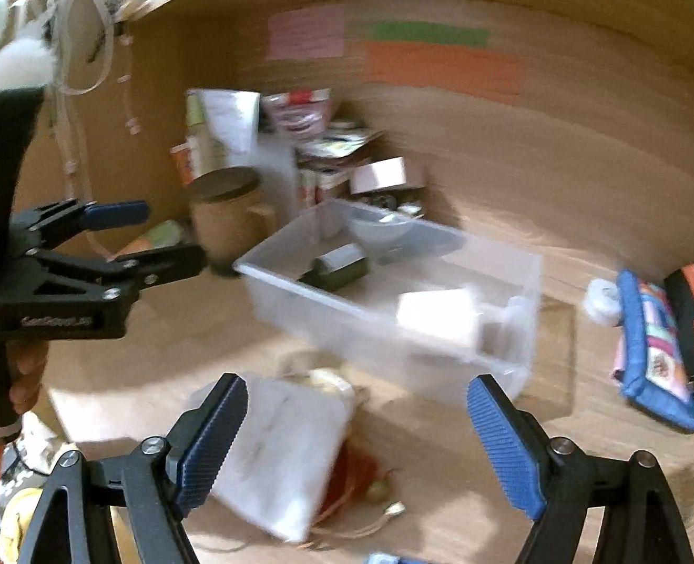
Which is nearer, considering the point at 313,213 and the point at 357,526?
the point at 357,526

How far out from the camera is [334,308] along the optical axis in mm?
249

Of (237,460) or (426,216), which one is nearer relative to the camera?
(237,460)

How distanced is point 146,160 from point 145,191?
50mm

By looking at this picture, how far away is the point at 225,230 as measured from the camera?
0.345 meters

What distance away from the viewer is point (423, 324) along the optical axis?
0.809 feet

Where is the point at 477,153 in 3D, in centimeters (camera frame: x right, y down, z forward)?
(16.4, -16.4, 36.5)

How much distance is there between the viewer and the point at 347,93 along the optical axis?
41.1cm

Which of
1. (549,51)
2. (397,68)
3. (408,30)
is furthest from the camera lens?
(397,68)

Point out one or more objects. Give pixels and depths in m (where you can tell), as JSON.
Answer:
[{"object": "white drawstring pouch", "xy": [282, 451], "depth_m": 0.163}, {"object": "blue pencil case", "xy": [650, 351]}]

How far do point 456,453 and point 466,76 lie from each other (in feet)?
1.310

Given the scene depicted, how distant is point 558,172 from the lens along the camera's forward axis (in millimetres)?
315

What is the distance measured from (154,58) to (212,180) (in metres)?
0.248

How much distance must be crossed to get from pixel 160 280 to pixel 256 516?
13.1cm

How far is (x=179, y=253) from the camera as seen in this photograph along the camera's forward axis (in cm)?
15.4

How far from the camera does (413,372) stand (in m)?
0.246

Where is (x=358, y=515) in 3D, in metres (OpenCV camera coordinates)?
(0.007, 0.159, 0.181)

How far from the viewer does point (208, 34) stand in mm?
388
